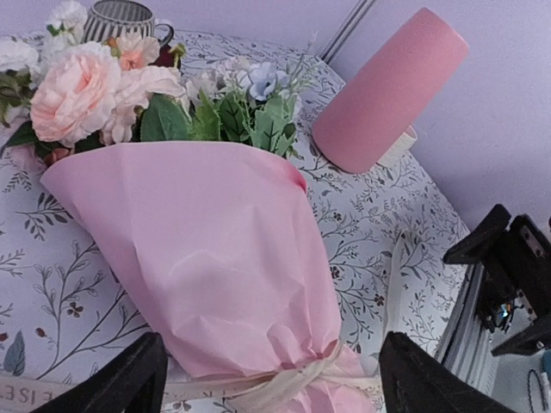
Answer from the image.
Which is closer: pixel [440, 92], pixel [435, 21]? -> pixel [435, 21]
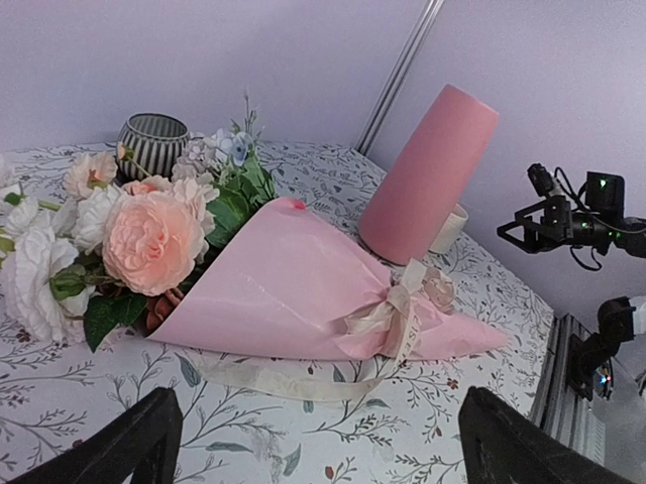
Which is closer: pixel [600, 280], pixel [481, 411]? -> pixel [481, 411]
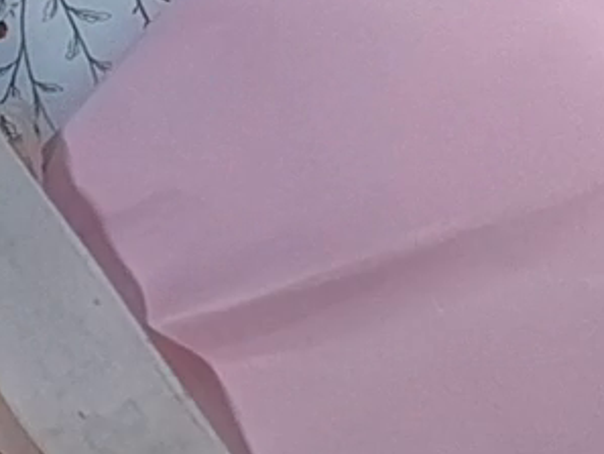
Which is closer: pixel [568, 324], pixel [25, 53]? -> pixel [568, 324]
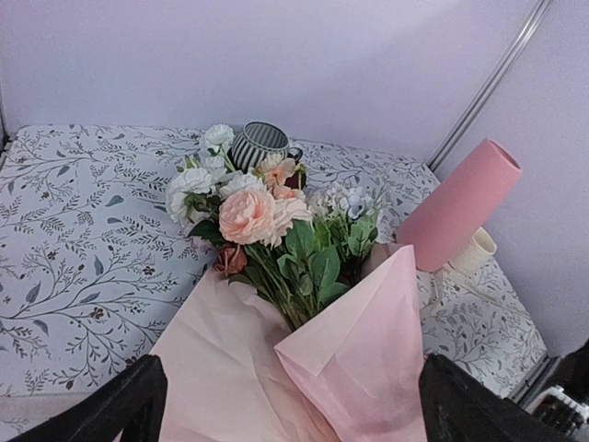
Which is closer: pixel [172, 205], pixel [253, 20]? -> pixel [172, 205]
